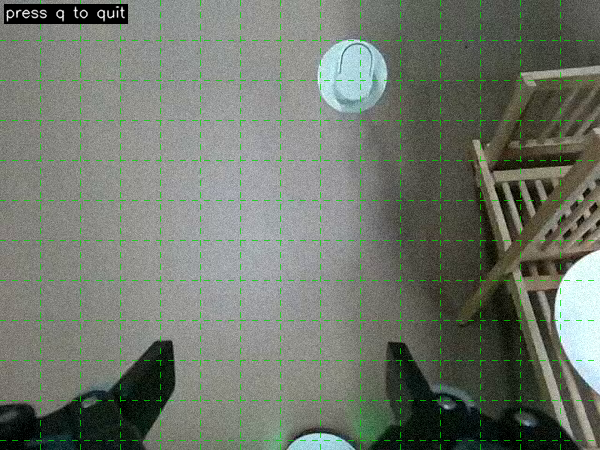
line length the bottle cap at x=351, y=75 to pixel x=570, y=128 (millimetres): 364
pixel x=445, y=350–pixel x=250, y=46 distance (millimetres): 576
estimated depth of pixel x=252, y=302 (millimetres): 618
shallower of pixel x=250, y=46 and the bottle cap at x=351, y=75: bottle cap at x=351, y=75
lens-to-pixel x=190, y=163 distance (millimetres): 558
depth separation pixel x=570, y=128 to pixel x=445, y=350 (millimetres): 148
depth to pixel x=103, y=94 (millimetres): 533
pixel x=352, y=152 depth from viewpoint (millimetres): 544
